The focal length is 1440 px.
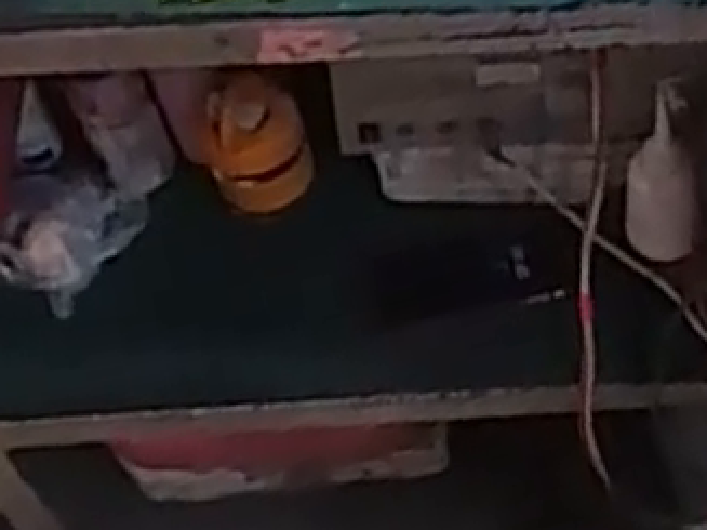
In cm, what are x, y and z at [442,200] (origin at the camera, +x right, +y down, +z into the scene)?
(7.4, -5.4, 119.7)

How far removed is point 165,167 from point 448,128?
245 millimetres

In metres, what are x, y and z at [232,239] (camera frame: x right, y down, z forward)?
(-0.098, -0.022, 1.205)

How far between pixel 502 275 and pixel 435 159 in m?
0.11

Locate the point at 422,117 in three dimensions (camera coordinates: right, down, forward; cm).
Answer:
(5.4, -11.6, 113.2)

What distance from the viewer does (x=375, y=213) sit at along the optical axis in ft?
3.92

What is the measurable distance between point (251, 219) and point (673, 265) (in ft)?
1.14

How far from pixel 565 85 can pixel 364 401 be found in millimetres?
288

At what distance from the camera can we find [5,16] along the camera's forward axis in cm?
77.3

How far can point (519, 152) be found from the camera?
115.8 centimetres

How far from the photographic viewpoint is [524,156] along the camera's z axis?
1.16m

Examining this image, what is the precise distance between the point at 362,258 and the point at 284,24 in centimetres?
42.9

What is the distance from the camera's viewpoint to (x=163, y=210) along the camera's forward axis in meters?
1.24

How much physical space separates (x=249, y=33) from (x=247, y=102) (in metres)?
0.38

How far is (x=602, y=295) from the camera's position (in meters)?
1.10

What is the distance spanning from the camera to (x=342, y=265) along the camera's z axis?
1.18 meters

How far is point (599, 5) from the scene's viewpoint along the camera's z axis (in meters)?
0.74

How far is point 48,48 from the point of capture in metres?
0.78
